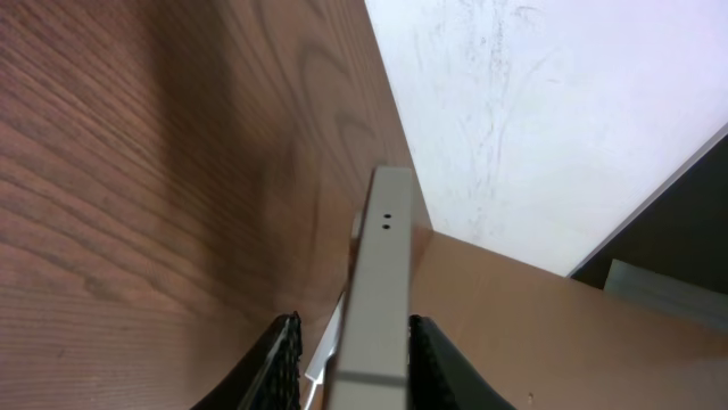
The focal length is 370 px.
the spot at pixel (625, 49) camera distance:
315 mm
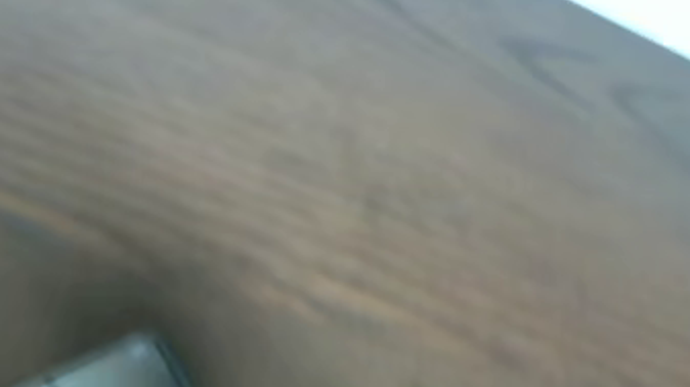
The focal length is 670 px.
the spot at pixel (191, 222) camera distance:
282 mm
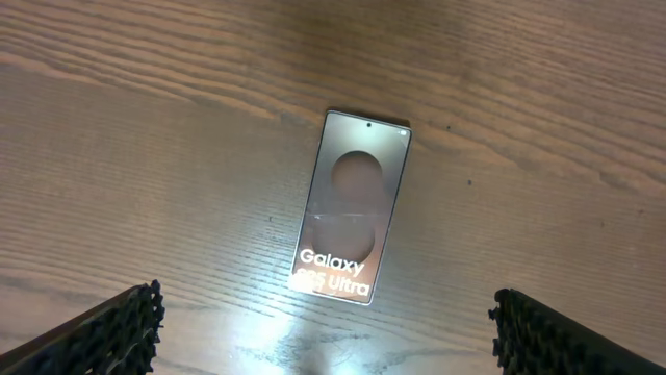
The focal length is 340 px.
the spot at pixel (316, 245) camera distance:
302 mm
